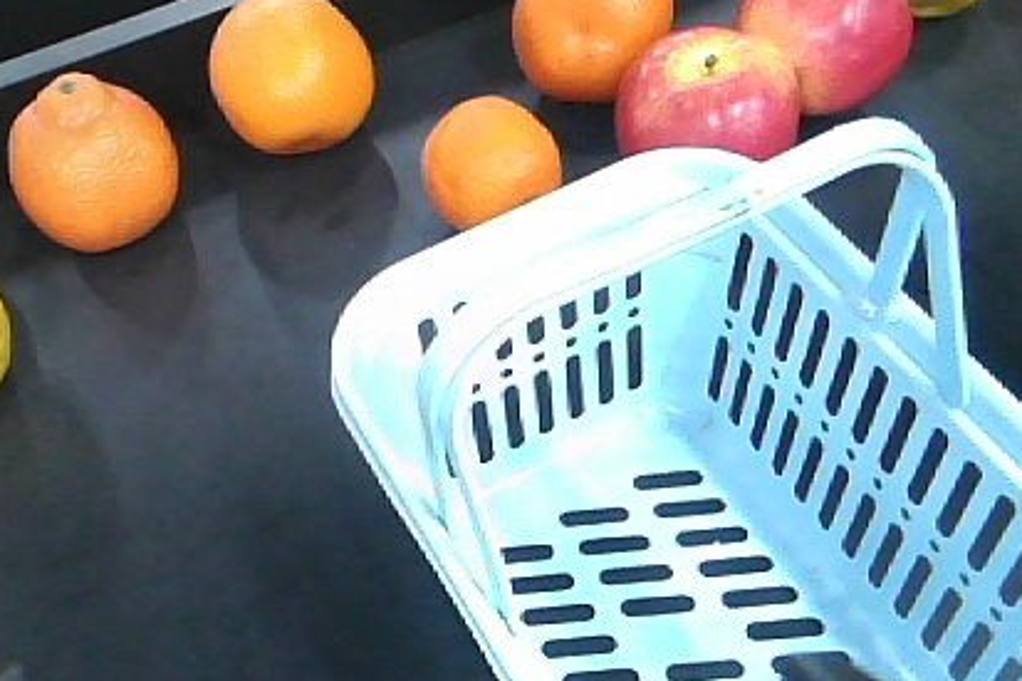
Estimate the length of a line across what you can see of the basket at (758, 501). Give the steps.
Actual span ~ 19.7 cm
Edge pixels: (490, 660), (982, 369)
Span in pixels = sqrt((982 - 490)**2 + (660 - 369)**2) = 572 px
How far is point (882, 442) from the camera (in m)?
0.479
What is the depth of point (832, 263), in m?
0.462
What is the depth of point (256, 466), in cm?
62.3
